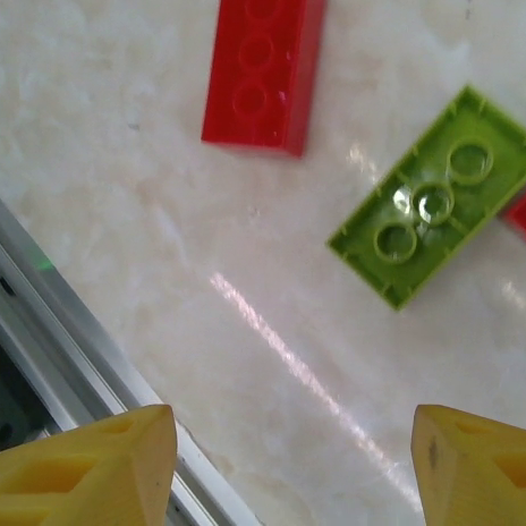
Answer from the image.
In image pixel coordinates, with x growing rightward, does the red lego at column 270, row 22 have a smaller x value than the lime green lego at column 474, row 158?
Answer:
Yes.
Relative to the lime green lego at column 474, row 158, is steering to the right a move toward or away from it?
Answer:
Toward.
